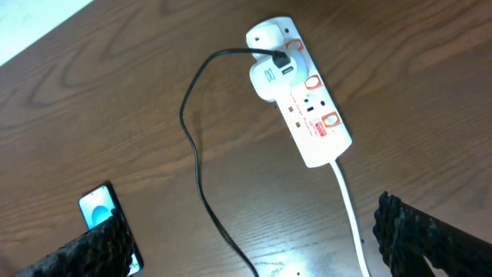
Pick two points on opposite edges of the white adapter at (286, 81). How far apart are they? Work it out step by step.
Physical span ≈ 20.4 cm
Endpoints: (258, 25), (328, 163)
Span in pixels = √((328 − 258)² + (163 − 25)²) = 155 px
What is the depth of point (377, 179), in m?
0.323
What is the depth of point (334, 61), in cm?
33.8
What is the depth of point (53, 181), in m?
0.469
